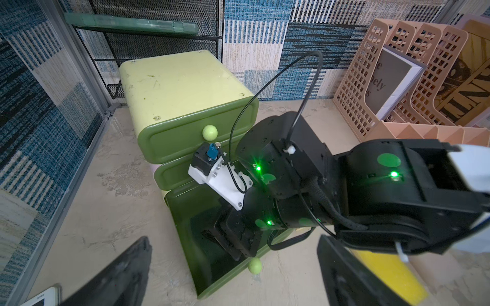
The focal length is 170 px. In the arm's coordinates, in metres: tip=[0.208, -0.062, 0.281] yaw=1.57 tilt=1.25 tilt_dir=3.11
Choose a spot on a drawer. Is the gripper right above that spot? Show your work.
Drawer: pixel (171, 175)
Spot straight below the gripper: (224, 302)
Gap right in the image ≈ -0.109 m
Gap up in the image ≈ 0.160 m
Image right, in the arm's axes = (cos(yaw), sin(yaw)) = (cos(1.57), sin(1.57)) = (0.001, 1.000)
Image up, in the arm's axes = (-sin(yaw), cos(yaw)) = (-1.000, 0.001)
Move = gap right × image right + gap up × image up = -0.109 × (0.001, 1.000) + 0.160 × (-1.000, 0.001) = (-0.160, -0.109) m
New position = tip + move = (0.208, -0.062) + (-0.160, -0.109) = (0.048, -0.171) m
Distance to move = √((-0.160)² + (-0.109)²) = 0.194 m
Lined up (within 0.02 m)? 0.194 ≥ 0.02, so no
